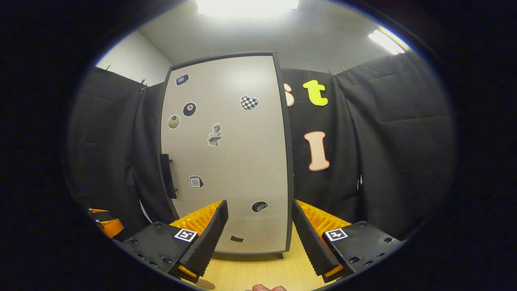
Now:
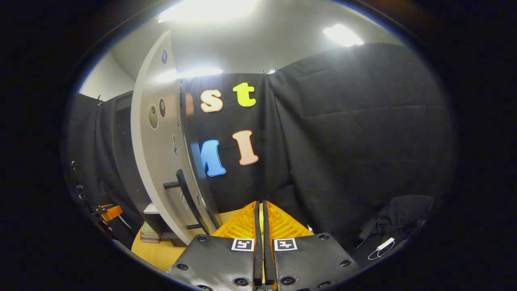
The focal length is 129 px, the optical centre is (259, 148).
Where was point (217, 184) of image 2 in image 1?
hidden
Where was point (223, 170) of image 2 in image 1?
hidden
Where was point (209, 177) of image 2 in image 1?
hidden
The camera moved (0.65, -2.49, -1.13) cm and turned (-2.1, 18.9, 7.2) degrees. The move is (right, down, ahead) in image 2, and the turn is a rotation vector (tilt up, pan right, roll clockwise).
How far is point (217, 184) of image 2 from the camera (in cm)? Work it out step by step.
In image 1: hidden, so can't triangulate
Depth by eye ≈ 85.9 cm
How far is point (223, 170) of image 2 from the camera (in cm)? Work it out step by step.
In image 1: hidden, so can't triangulate
Depth by eye ≈ 88.8 cm
